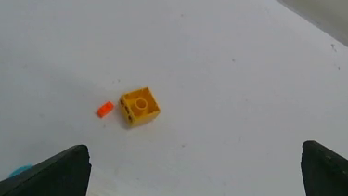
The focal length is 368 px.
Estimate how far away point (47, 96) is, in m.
0.364
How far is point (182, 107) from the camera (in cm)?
42.6
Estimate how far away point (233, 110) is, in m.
0.455
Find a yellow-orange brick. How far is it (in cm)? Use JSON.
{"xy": [139, 106], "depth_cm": 38.8}
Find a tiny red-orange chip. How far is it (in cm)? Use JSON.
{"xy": [104, 110], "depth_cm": 37.3}
